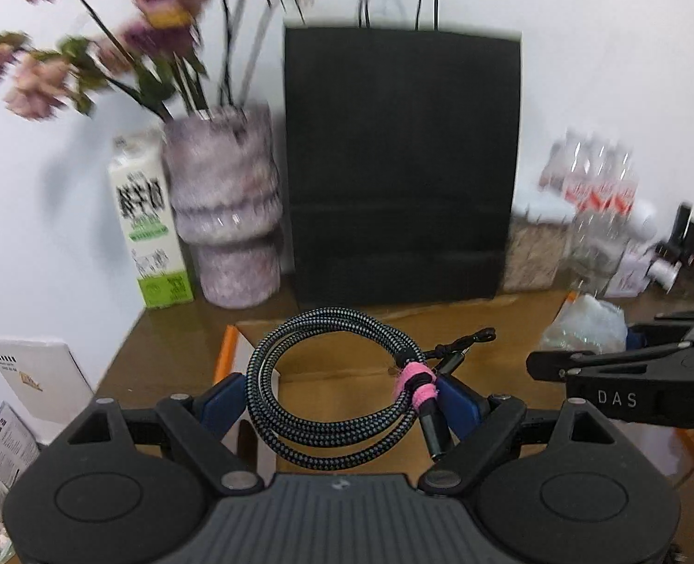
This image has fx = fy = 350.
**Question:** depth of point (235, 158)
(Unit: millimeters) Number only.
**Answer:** 329

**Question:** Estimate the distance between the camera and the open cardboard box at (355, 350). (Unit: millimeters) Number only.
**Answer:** 312

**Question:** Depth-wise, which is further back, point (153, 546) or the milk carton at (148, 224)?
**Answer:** milk carton at (148, 224)

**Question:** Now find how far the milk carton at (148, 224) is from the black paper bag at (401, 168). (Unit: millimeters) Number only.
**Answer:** 308

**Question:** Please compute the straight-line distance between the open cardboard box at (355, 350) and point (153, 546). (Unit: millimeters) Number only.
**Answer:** 280

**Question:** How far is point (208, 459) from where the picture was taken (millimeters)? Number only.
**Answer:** 64

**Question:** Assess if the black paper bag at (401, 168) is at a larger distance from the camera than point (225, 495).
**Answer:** yes

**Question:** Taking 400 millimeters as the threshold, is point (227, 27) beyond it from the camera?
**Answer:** no

